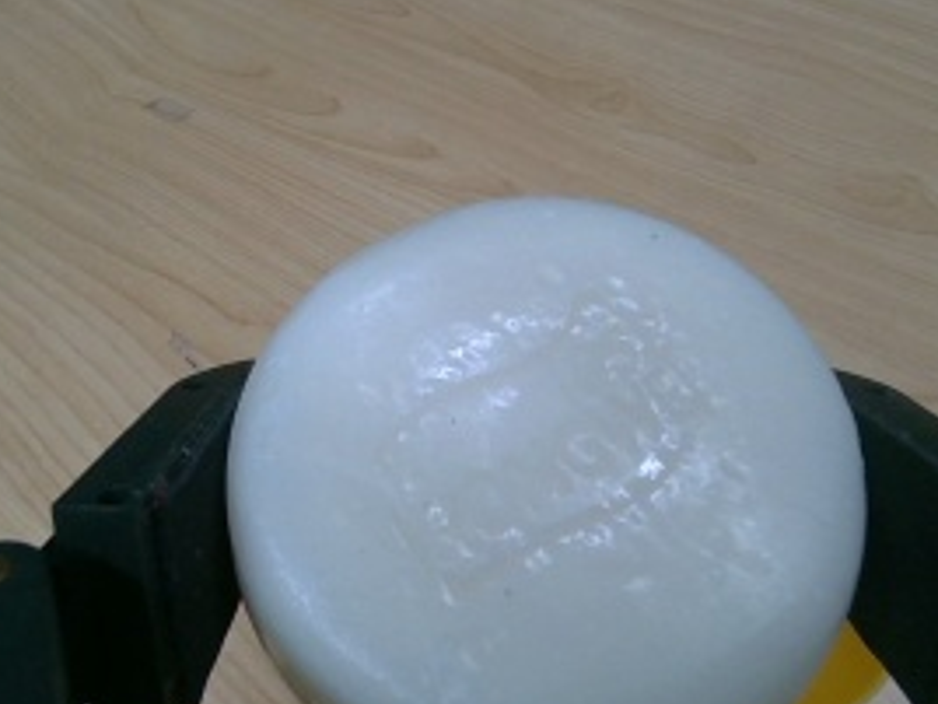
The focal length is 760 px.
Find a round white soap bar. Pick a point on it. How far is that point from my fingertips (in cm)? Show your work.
Where the fingertips would meet: pixel (521, 429), depth ≈ 11.2 cm
Round white soap bar: pixel (547, 467), depth ≈ 7.1 cm
Forward = object depth − fingertip depth = 7.1 − 11.2 = -4.1 cm
Right of the fingertips ≈ -0.1 cm
Down from the fingertips ≈ 0.1 cm
Straight-line distance = √(forward² + right² + down²) = √((-4.1)² + (-0.1)² + 0.1²) = 4.1 cm
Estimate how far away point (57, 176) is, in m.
0.293
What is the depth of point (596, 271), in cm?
8.0
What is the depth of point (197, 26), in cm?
33.7
